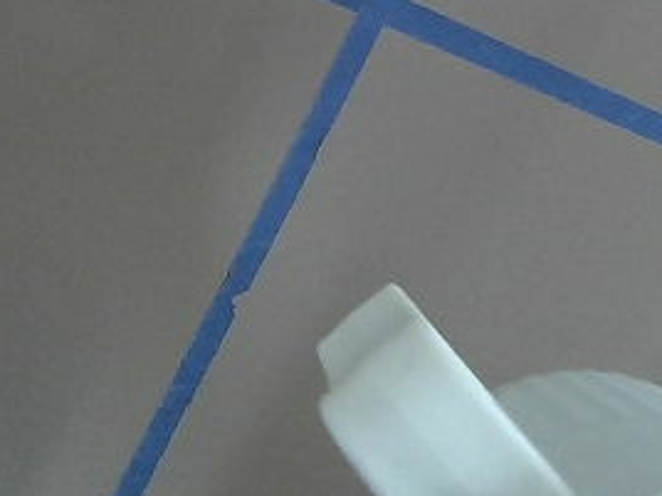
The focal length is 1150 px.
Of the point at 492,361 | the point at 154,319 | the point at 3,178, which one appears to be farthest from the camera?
the point at 492,361

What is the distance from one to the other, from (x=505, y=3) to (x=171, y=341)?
5.77 inches

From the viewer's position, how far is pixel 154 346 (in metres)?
0.358

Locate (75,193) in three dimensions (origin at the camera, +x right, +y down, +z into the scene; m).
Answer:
(-0.072, -0.015, 0.325)

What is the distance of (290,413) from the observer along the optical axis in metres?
0.390

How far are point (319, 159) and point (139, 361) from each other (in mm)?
83

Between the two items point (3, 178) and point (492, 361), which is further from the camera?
point (492, 361)

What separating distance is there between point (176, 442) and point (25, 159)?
4.43 inches

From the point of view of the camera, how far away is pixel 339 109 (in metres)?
0.344

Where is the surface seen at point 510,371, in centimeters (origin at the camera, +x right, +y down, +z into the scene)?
(6.4, 4.4, 41.9)

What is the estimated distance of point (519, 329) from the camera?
412 millimetres

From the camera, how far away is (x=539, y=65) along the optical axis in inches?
14.33

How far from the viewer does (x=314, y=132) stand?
34.5cm

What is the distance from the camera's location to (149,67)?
0.316m

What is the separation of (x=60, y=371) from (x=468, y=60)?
156 mm

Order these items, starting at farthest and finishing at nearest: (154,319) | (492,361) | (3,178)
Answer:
(492,361) > (154,319) > (3,178)

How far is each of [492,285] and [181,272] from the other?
11.2 centimetres

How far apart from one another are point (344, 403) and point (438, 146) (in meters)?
0.193

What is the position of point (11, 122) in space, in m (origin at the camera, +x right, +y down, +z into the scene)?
(-0.086, -0.034, 0.308)

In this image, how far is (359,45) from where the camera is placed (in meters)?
0.337

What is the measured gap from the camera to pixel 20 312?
1.103ft

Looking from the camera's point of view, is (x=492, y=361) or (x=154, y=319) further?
(x=492, y=361)
